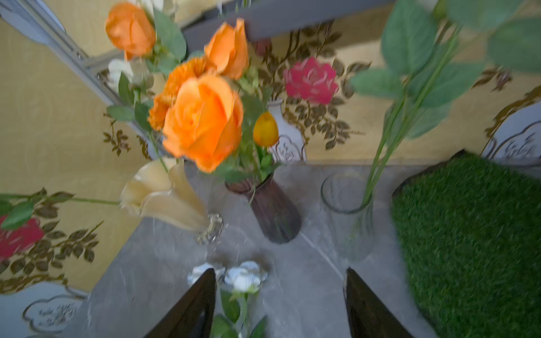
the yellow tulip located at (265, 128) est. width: 3.2 centimeters.
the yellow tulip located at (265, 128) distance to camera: 24.2 centimeters.
